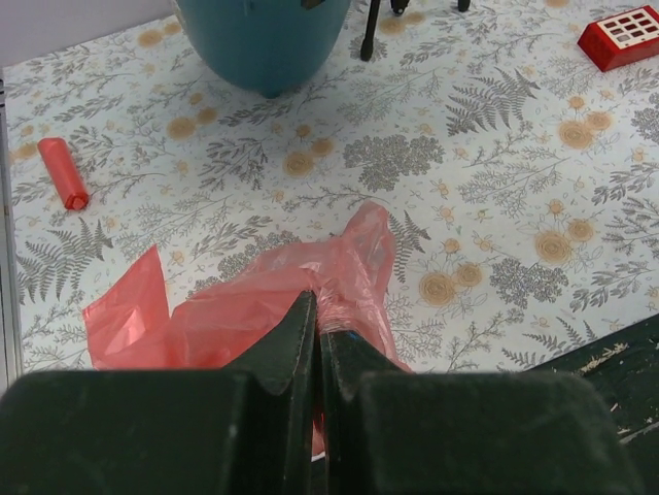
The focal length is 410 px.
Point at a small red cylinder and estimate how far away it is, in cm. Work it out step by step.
Location: (54, 149)
Opposite edges: (52, 178), (75, 168)
Size in pixels = √((75 − 52)² + (178 − 168)²) = 25 px
Physical size ≈ 3.1 cm
Depth = focal length × physical size / size in pixels = 410 × 3.1 / 25 = 50.8 cm
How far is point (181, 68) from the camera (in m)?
0.616
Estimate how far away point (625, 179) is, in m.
0.495
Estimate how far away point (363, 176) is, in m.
0.519
